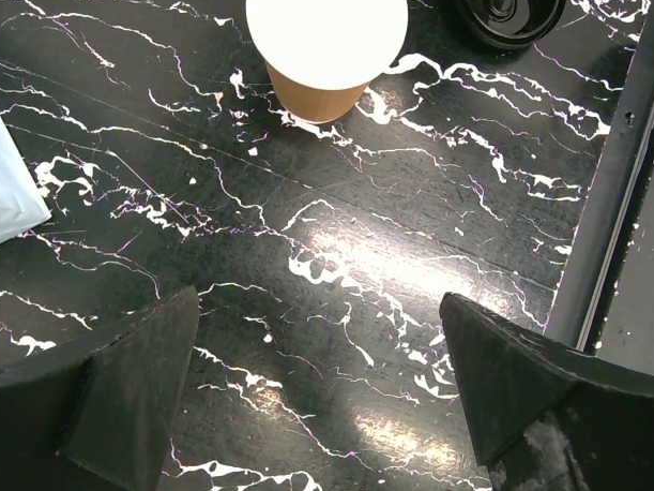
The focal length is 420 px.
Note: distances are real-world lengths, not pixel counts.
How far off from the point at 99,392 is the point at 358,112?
10.98 inches

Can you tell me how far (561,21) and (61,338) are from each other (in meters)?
0.454

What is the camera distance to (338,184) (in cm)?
31.3

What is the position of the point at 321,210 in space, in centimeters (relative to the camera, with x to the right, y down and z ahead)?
(-0.4, -2.6, 31.1)

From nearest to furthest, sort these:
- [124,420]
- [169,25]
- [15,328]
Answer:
[124,420] → [15,328] → [169,25]

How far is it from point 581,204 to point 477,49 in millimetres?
148

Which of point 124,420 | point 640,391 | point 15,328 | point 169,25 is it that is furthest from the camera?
point 169,25

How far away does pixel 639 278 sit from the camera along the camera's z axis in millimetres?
327

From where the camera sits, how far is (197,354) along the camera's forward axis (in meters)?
0.296

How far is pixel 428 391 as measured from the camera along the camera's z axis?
12.14 inches

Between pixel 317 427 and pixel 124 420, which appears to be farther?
pixel 317 427

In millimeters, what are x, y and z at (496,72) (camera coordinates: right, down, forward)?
(135, -138, 331)

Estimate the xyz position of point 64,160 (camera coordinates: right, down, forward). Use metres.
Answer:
(-0.188, -0.061, 0.297)

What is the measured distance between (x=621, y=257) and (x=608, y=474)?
0.327 m

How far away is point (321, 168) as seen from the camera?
12.32 inches

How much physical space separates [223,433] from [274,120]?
23.0 centimetres

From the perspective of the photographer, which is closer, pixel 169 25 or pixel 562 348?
pixel 562 348

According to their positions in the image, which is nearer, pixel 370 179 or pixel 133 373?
pixel 133 373

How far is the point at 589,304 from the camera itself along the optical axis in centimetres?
32.6

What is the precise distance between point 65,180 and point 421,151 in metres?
0.261

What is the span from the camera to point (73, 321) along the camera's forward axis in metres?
0.290

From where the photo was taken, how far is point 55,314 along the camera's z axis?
0.949ft

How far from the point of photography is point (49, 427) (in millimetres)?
68
